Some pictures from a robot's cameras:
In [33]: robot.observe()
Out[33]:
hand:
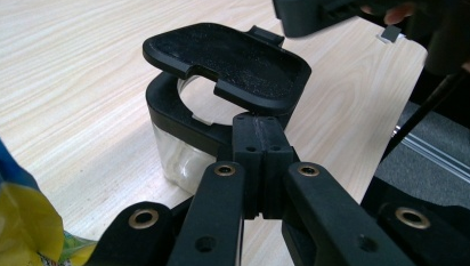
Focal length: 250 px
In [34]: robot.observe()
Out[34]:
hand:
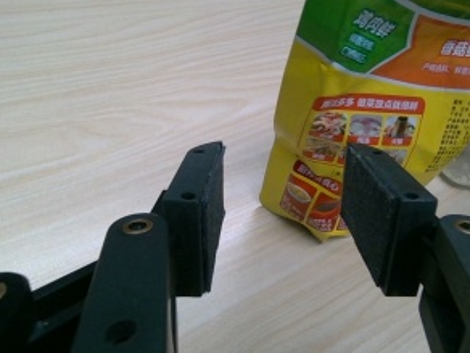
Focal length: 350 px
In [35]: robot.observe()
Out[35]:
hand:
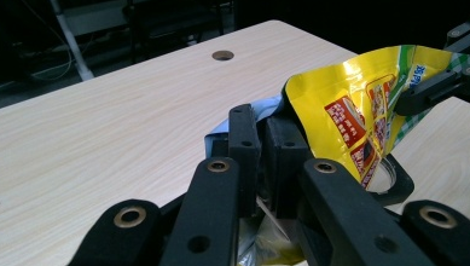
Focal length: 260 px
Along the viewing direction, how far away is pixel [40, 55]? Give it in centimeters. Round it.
174 cm.
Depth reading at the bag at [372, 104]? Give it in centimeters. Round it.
15 cm.
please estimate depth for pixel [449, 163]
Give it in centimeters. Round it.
37 cm.
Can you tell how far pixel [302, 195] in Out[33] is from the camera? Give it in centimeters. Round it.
6 cm.
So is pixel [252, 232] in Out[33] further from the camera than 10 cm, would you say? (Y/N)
Y.
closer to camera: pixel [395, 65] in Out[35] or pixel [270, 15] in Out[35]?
Pixel [395, 65] in Out[35].
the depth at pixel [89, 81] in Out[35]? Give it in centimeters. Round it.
52 cm.
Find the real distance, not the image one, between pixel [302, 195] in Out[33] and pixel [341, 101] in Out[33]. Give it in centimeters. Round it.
23 cm.
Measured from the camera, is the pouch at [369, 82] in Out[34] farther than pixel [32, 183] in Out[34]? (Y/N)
N.
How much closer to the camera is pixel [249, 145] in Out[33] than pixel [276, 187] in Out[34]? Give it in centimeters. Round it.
10 cm.
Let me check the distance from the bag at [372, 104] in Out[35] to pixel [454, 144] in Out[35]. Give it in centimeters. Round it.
37 cm.
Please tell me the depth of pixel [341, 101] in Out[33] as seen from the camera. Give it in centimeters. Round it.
27 cm.
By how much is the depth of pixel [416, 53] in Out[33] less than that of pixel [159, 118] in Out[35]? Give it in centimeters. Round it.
9 cm.
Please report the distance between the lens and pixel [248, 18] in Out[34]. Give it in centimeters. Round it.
36 cm.
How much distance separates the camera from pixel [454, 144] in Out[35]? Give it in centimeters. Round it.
40 cm.
